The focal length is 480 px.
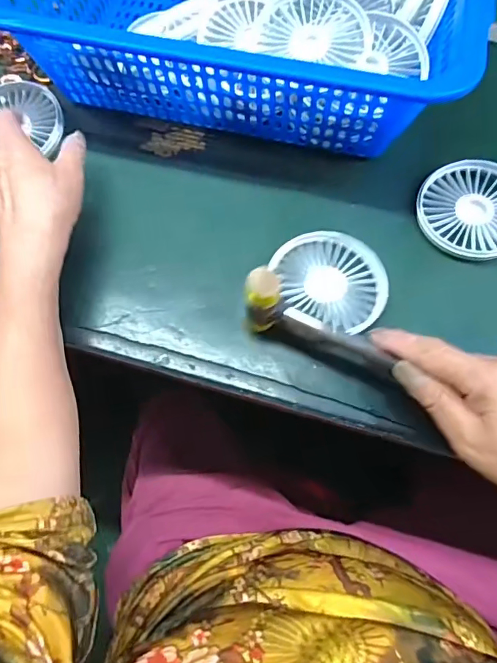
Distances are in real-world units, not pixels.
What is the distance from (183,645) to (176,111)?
0.387 m

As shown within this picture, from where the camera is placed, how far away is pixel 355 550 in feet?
1.410

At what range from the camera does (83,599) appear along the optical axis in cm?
29.5

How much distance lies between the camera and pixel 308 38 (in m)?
0.358

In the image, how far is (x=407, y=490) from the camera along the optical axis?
590 mm

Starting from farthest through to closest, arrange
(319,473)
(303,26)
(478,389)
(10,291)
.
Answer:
(319,473)
(303,26)
(10,291)
(478,389)

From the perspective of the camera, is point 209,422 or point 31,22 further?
point 209,422

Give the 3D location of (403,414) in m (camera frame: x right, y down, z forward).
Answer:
(0.107, 0.057, 0.342)

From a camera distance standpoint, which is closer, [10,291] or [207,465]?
[10,291]

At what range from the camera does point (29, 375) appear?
313 mm

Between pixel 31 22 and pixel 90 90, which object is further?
pixel 90 90

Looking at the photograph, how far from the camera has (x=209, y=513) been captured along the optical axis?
0.520m

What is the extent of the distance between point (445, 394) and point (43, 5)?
0.447 m

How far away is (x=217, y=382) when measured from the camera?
0.361 metres

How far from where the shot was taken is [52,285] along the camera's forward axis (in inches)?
13.05

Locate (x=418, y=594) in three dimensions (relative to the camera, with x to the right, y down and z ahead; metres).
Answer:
(0.122, 0.189, 0.362)

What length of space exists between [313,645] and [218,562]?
204 millimetres

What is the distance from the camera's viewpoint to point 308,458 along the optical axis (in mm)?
625

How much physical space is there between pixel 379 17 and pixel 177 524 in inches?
19.76

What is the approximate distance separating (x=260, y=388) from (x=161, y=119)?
259mm

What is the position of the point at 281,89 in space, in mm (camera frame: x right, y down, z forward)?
(24, -180, 348)

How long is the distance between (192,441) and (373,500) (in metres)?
0.237

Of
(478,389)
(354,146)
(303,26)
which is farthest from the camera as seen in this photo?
(354,146)
